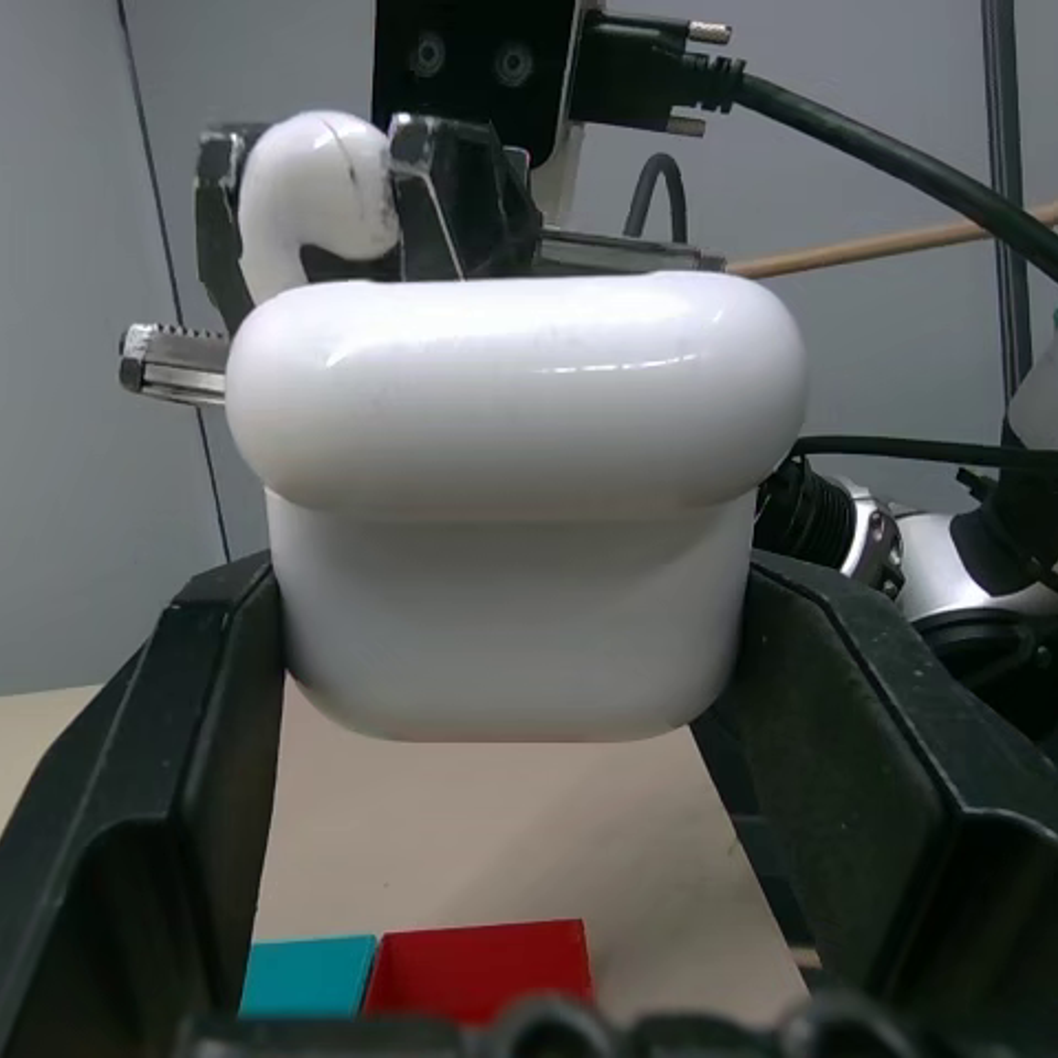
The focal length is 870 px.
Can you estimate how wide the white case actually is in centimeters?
4.7

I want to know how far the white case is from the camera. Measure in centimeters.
7.7

